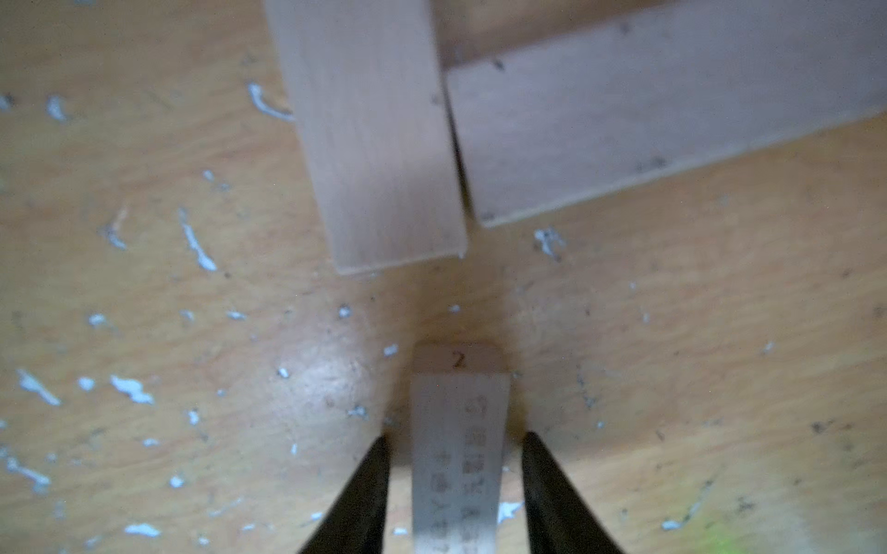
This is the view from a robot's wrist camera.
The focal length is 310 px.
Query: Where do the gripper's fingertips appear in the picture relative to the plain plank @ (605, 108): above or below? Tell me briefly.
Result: The gripper's fingertips appear below the plain plank @ (605, 108) in the picture.
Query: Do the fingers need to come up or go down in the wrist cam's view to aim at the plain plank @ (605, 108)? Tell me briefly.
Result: That's a move up.
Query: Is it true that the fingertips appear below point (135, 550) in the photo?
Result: No.
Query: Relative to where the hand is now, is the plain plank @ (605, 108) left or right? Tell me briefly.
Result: Right, I think.
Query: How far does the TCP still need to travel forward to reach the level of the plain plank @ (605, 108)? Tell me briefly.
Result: It's 0.2 inches.
